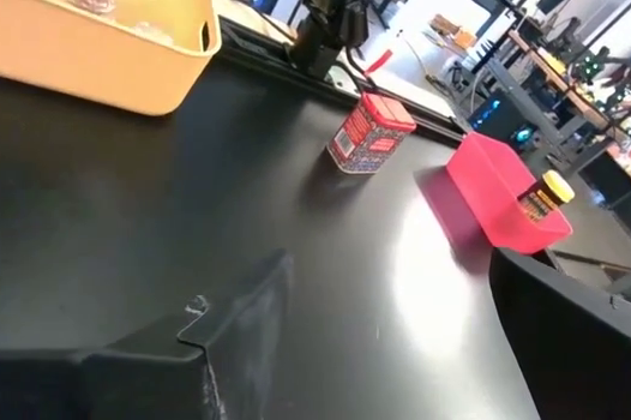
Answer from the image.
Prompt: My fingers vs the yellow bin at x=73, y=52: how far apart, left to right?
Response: 8.2 in to the left.

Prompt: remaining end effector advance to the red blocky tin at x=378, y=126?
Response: About 12.5 in.

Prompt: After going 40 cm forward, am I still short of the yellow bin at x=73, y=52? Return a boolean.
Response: False

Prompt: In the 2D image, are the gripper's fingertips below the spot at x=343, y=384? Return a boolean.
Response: False.

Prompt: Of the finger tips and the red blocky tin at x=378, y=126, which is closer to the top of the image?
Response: The red blocky tin at x=378, y=126.

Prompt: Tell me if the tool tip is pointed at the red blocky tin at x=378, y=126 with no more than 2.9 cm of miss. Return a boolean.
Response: True

